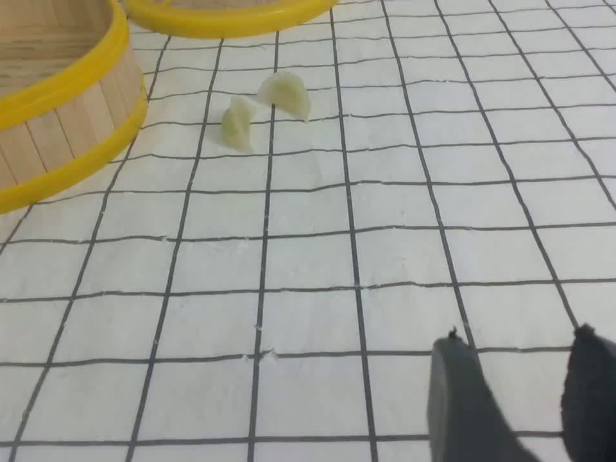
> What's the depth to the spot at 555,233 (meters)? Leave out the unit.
0.318
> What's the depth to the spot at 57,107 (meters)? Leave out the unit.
0.339
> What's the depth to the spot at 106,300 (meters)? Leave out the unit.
0.299
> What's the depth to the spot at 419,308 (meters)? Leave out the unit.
0.286
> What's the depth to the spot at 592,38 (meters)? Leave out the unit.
0.472
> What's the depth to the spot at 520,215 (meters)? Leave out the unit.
0.330
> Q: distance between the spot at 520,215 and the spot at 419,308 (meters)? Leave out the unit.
0.090
